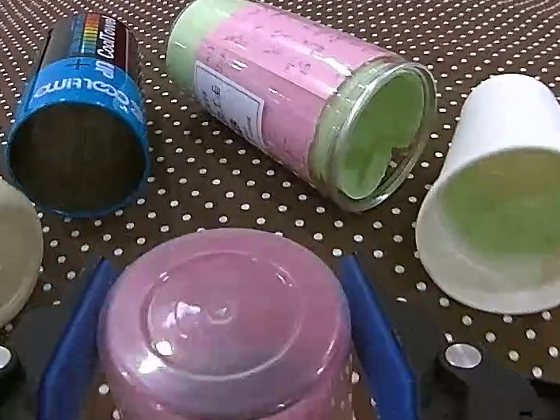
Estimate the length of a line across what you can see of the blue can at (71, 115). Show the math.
True size ≈ 5.8 cm
Opposite edges: (13, 115), (144, 115)
Apparent size = 144 - 13 = 131 px
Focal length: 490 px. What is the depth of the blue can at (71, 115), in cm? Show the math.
Depth = focal length × true size / apparent size = 490 × 5.8 / 131 = 21.7 cm
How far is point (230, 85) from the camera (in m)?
0.22
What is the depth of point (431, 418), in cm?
6.3
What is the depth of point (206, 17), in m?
0.25
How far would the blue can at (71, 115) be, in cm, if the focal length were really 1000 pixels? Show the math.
Depth = focal length × true size / apparent size = 1000 × 5.8 / 131 = 44.3 cm
